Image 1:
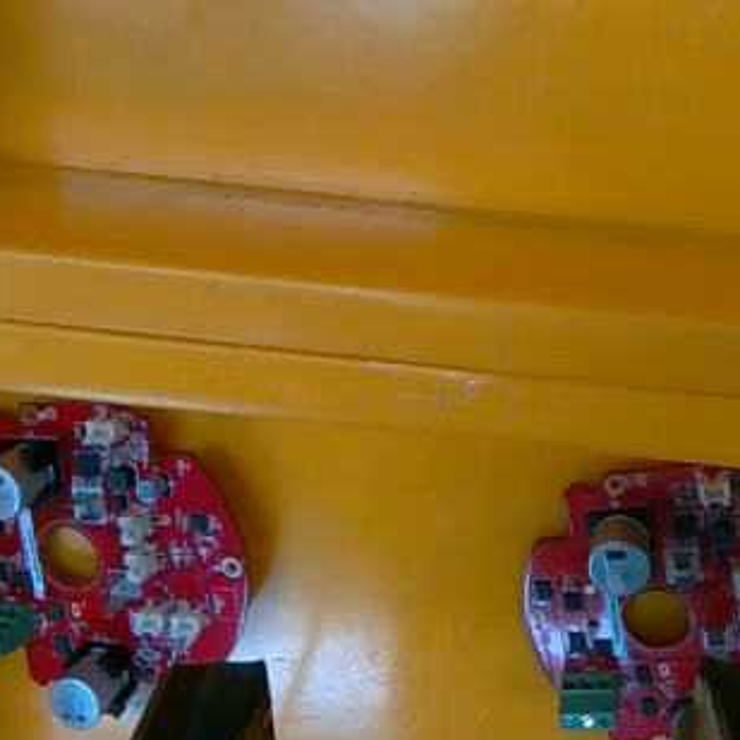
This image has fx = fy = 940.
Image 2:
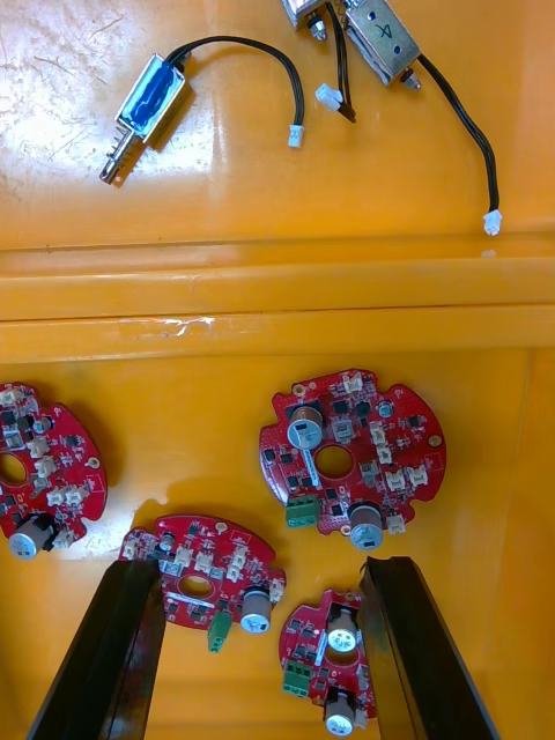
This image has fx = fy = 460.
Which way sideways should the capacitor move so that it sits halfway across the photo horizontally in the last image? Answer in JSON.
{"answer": "left"}
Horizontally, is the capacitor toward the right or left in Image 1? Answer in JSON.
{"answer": "right"}
